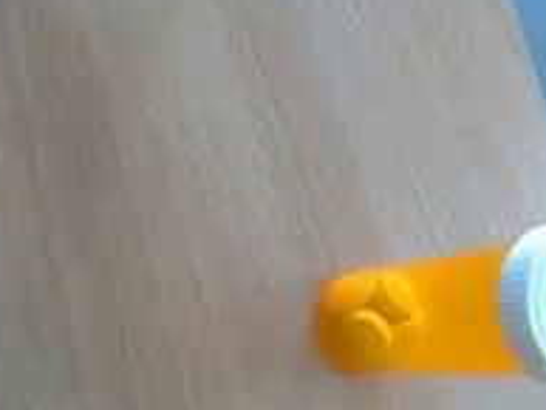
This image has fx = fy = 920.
### What's the distance between point (521, 125) and the orange bottle at (485, 315)?
~8.8 centimetres

### Could you figure out which of the orange bottle at (485, 315) and point (403, 196) is farther away?
Point (403, 196)

### farther from camera: point (140, 134) or point (521, 125)?
Point (521, 125)

### Depth reading at point (278, 89)?
~20.2 centimetres

### Camera-to-point (544, 21) range?
~167.6 centimetres

### What's the distance from my viewpoint to point (284, 397)?
~19.0 centimetres

